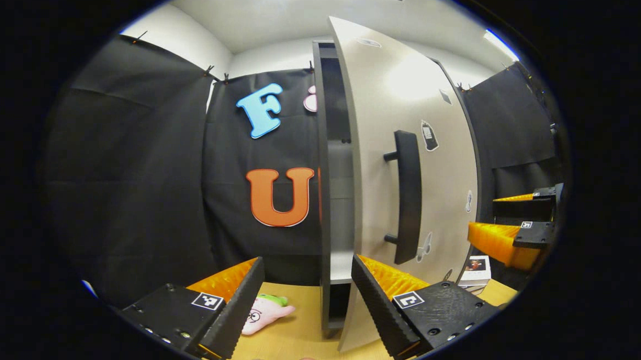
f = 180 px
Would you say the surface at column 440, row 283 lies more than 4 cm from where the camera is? yes
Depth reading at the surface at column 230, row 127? Measured from the camera, the surface at column 230, row 127 is 75.4 cm away.
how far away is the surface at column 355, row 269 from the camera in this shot In this image, the depth of the surface at column 355, row 269 is roughly 13.6 cm.
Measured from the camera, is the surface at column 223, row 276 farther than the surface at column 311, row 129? no
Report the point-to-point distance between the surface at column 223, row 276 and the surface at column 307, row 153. The distance separating the surface at column 223, row 276 and the surface at column 307, row 153 is roughly 68.2 cm.
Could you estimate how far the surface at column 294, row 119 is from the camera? The estimated depth of the surface at column 294, row 119 from the camera is 76.0 cm.
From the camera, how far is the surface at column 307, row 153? The range from the camera to the surface at column 307, row 153 is 74.4 cm.
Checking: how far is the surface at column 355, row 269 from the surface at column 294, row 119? The Euclidean distance from the surface at column 355, row 269 to the surface at column 294, row 119 measures 76.2 cm.
